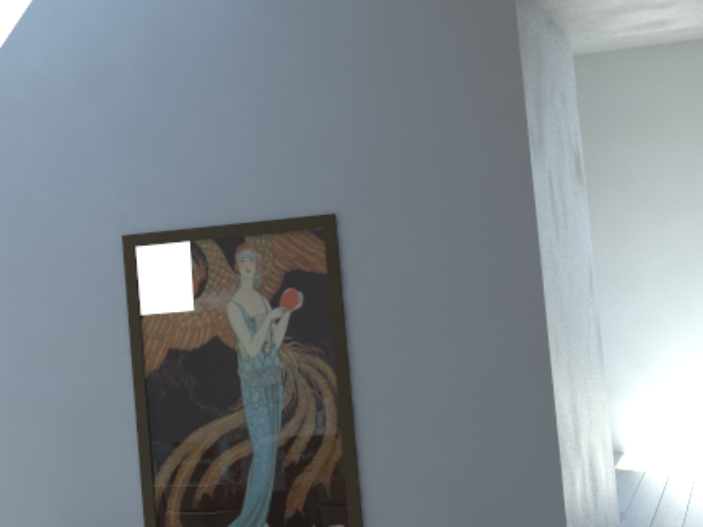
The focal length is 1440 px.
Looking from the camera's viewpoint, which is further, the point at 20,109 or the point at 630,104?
the point at 630,104

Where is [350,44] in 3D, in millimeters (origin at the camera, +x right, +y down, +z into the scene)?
(-3, -695, 4560)

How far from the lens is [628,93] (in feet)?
35.0

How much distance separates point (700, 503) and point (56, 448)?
4.48 meters

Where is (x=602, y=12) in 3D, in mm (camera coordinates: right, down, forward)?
(914, -916, 5269)

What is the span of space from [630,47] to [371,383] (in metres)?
6.73

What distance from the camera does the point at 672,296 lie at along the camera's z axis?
34.8 ft

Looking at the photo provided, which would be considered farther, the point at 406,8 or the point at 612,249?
the point at 612,249

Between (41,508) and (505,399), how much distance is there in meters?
1.62

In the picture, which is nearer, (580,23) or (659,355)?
(580,23)

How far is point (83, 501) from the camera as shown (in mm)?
4807

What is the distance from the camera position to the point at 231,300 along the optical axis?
466 cm

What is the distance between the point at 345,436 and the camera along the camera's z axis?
4.56m

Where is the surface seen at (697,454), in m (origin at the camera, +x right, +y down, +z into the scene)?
(2.40, 1.32, 10.24)

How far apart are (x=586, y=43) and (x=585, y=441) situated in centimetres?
573

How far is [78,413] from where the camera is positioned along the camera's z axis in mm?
4811

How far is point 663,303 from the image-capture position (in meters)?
10.6

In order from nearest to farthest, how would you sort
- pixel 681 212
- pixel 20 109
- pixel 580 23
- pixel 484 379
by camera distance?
1. pixel 484 379
2. pixel 20 109
3. pixel 580 23
4. pixel 681 212

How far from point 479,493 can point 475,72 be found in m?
1.29

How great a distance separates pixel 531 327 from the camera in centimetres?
442

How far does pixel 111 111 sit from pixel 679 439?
6.85m

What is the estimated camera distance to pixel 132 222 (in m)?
4.76

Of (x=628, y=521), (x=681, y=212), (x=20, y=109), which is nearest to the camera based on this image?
(x=20, y=109)
